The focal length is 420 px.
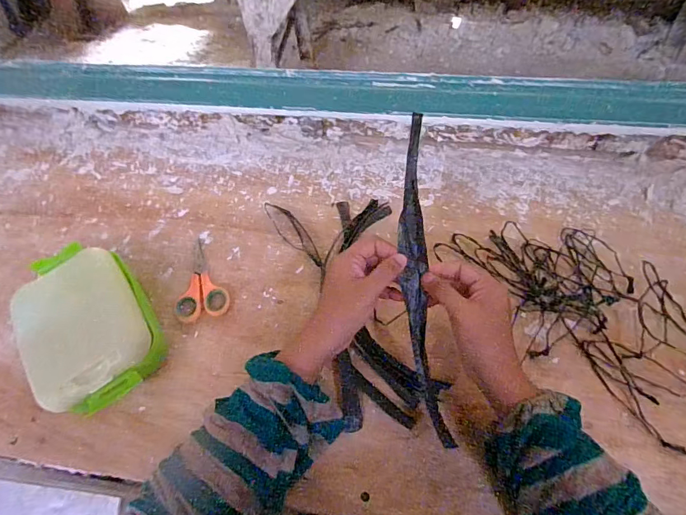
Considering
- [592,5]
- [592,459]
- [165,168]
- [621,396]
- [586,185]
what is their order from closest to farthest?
[592,459] → [621,396] → [586,185] → [165,168] → [592,5]

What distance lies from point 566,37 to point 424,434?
2385 millimetres

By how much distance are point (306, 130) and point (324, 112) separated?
4.2 centimetres

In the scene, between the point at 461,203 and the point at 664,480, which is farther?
the point at 461,203

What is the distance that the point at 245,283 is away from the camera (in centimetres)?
51.2

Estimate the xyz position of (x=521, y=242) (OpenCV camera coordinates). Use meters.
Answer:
(0.218, -0.018, 0.513)

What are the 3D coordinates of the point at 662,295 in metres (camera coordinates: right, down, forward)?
(0.358, 0.042, 0.471)

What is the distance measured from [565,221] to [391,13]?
206.6cm

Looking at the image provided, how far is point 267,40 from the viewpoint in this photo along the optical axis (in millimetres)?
1449

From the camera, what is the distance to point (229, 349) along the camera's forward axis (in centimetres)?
46.4

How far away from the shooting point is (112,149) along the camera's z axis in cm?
65.7

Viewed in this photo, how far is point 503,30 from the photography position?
2.164 m

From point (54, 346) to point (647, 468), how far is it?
0.571 m

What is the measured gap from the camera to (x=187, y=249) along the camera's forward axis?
0.544 meters

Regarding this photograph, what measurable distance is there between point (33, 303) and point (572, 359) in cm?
56.7

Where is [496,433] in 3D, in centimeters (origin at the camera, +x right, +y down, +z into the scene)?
(13.0, 14.9, 35.6)

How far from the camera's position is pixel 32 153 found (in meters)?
0.663

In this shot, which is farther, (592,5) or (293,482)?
(592,5)

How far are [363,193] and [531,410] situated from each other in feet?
1.110

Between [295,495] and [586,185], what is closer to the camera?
[295,495]

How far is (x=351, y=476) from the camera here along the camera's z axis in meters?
0.393

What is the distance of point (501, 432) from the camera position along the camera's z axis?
353mm

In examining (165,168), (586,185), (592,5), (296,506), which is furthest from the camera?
(592,5)
